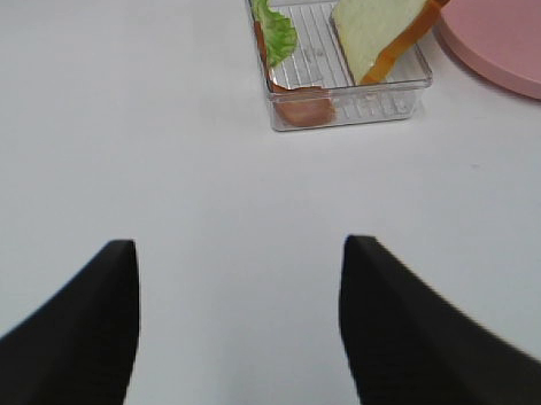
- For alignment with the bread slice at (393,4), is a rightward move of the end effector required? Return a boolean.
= True
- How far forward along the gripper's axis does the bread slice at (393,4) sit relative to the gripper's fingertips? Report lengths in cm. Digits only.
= 38.3
